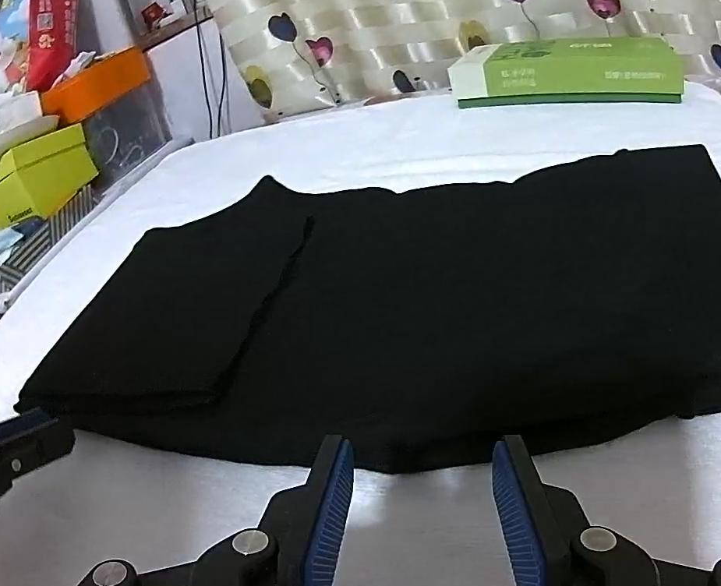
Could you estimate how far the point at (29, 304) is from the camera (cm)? Approximately 47.5 cm
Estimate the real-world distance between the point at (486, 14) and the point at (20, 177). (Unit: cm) Approximately 67.5 cm
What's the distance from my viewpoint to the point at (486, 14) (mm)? Approximately 529 mm
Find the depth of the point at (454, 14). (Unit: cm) Approximately 54.2 cm
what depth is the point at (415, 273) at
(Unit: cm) Approximately 22.7 cm
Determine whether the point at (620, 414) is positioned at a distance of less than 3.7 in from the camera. Nope
